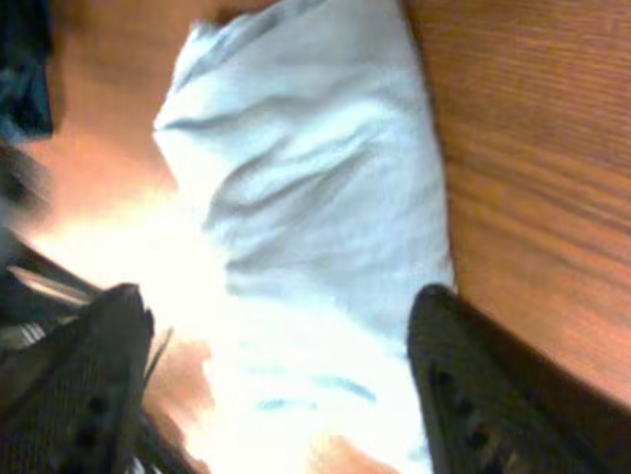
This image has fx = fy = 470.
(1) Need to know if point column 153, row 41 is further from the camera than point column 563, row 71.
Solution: yes
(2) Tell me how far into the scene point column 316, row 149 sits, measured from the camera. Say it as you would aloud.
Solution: eight inches
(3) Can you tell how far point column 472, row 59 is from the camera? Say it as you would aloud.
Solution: seven inches
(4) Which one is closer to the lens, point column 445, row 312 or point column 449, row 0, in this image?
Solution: point column 445, row 312
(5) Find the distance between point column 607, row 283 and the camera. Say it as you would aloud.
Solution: seven inches
